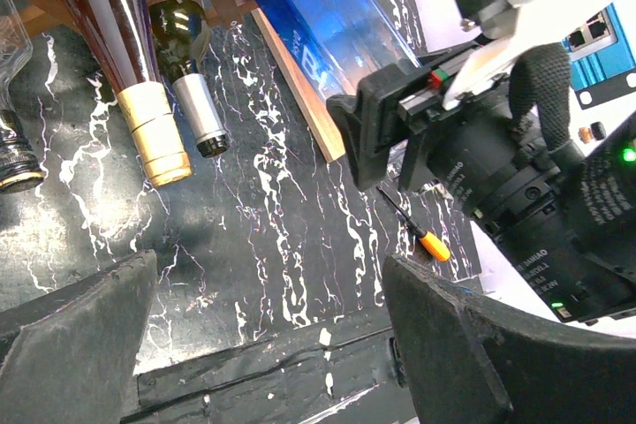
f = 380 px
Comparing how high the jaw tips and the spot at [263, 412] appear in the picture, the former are higher.
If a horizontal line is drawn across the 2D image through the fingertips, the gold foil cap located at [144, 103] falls above it.
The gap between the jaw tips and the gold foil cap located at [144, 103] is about 14.5cm.
